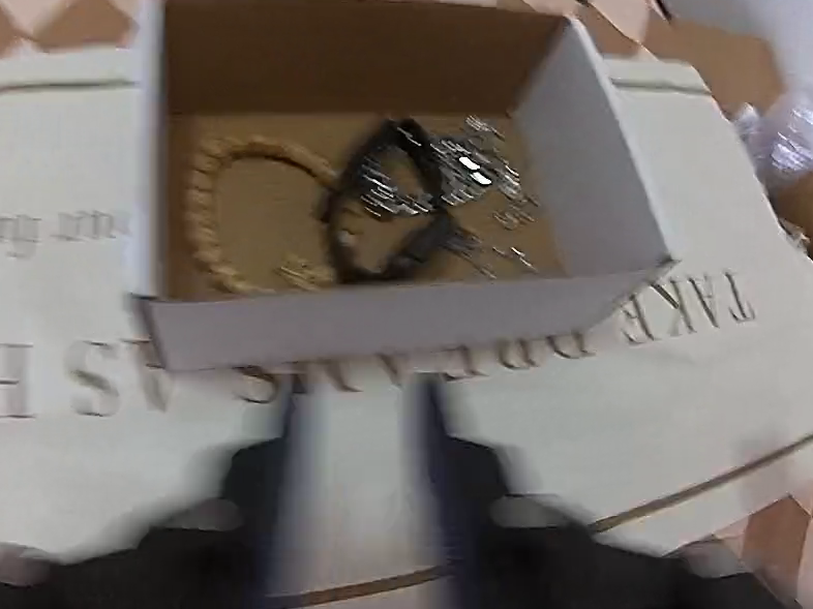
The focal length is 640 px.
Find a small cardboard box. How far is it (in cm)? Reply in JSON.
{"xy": [315, 71], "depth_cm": 26.6}
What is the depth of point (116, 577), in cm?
6.8
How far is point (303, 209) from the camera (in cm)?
26.6
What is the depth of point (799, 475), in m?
0.249
